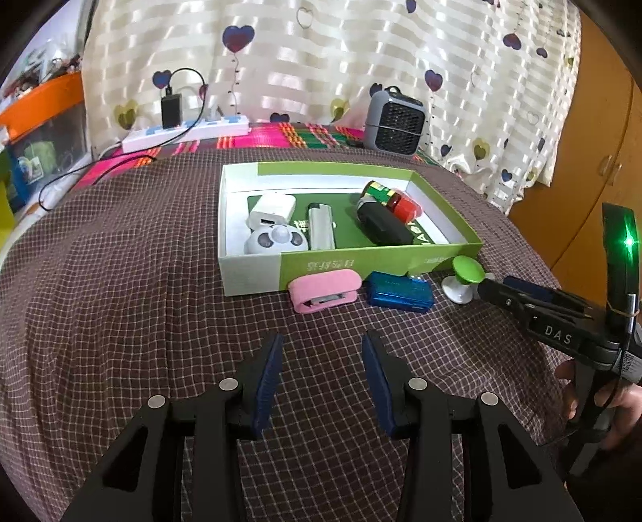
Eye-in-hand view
What's the camera depth reading for the point at (x=126, y=397)?
[A] 17.9 centimeters
[B] 9.6 centimeters
[C] 61.5 centimeters
[D] 33.1 centimeters
=> [B]
Does the camera see the point at (x=450, y=141) from a shorter distance than the point at (x=170, y=230)?
[A] No
[B] Yes
=> [A]
Estimate how far the point at (x=233, y=406) lies from the point at (x=170, y=230) in the physical scene.
[A] 8.7 centimeters
[B] 18.4 centimeters
=> [B]
What's the camera depth reading for the point at (x=233, y=406)?
[A] 3.2 centimeters
[B] 6.8 centimeters
=> [B]
Between the point at (x=384, y=158) and the point at (x=352, y=311), what's the distance?
[A] 177.5 centimeters
[B] 35.0 centimeters
[C] 60.1 centimeters
[D] 103.3 centimeters
=> [B]
I'd like the distance from the camera to the point at (x=384, y=158).
[A] 75.1 centimeters
[B] 41.1 centimeters
[C] 22.4 centimeters
=> [B]
Is the point at (x=336, y=461) nearer than 7.7 centimeters to the camera or not?
[A] Yes
[B] No
=> [B]
